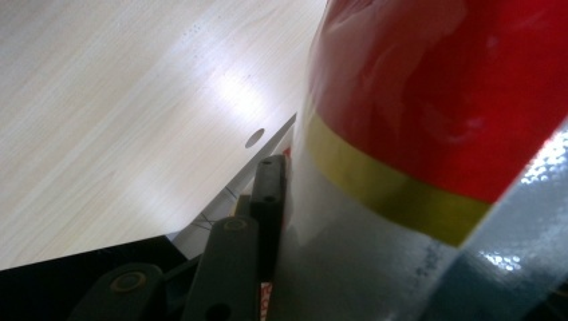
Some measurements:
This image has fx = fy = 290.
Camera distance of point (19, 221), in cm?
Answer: About 26.2 cm
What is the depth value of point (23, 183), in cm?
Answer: About 23.2 cm
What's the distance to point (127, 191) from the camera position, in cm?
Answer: About 35.4 cm
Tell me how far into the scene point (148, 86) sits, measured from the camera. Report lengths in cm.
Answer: About 24.5 cm
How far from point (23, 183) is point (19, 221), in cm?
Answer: About 5.7 cm
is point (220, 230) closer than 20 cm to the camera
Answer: Yes
